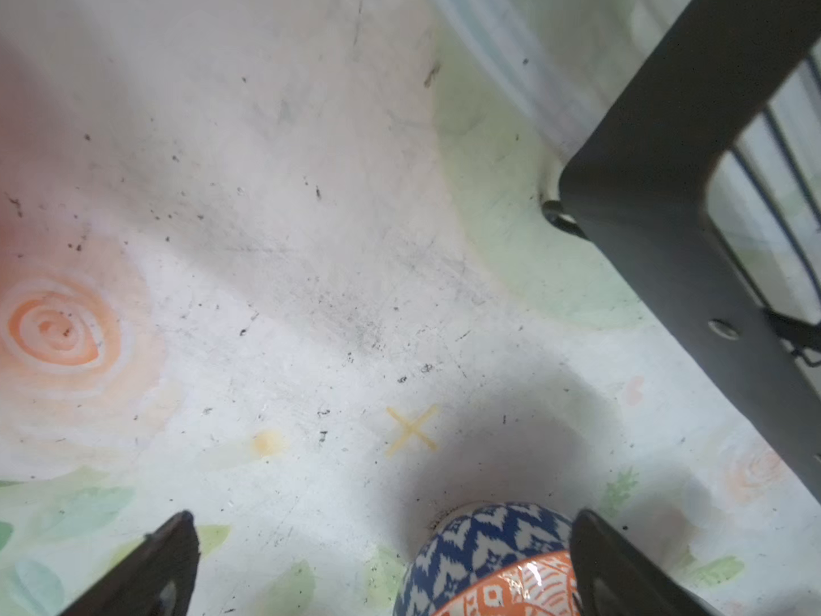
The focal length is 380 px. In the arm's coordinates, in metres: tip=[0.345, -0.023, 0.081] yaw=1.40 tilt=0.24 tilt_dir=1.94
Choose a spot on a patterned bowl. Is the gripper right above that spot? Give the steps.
Patterned bowl: at (492, 537)
Going straight down, the gripper lands at: (347, 388)
Gap right in the picture ≈ 0.049 m
Gap up in the picture ≈ -0.044 m
Picture right, in the arm's axes = (cos(yaw), sin(yaw)) = (cos(1.40), sin(1.40)) = (0.170, 0.985)
Picture up, in the arm's axes = (-sin(yaw), cos(yaw)) = (-0.985, 0.170)
Move = gap right × picture right + gap up × picture up = 0.049 × (0.170, 0.985) + (-0.044) × (-0.985, 0.170) = (0.052, 0.041) m
Target = tip + move = (0.345, -0.023) + (0.052, 0.041) = (0.397, 0.018) m
Distance to move = √(0.052² + 0.041²) = 0.066 m
Lined up (within 0.02 m)? 0.066 ≥ 0.02, so no
